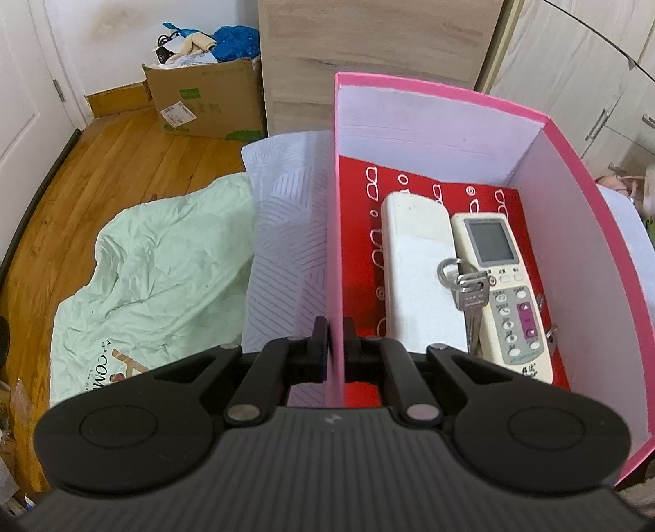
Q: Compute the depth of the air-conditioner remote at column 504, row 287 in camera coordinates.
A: Looks like 184 millimeters.
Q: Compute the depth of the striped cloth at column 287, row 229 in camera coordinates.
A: Looks like 242 millimeters.
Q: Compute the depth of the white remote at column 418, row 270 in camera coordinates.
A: Looks like 181 millimeters.
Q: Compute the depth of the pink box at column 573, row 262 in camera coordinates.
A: Looks like 200 millimeters.
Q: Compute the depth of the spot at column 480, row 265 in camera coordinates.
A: Looks like 192 millimeters.
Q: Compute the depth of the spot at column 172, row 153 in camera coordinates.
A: Looks like 795 millimeters.
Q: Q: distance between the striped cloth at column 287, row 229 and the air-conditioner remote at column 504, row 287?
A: approx 169 millimeters
